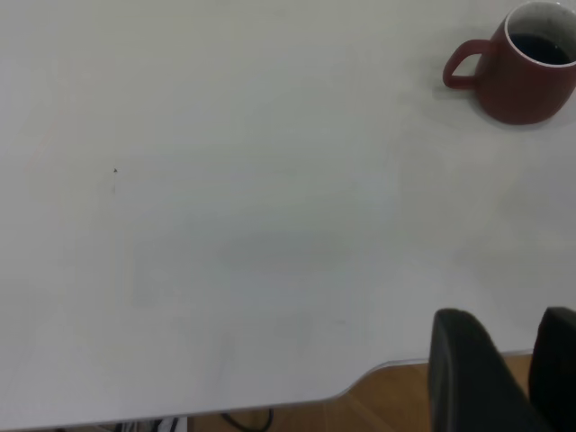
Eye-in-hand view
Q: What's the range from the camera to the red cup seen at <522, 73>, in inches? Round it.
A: 19 in.
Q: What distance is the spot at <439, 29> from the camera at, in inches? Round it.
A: 24 in.
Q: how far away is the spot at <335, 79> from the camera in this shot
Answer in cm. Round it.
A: 58 cm.
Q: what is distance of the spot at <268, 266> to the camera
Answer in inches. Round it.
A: 19 in.
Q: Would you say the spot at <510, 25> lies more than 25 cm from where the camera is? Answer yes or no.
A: Yes.
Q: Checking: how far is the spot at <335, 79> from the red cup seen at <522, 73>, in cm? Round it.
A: 18 cm.
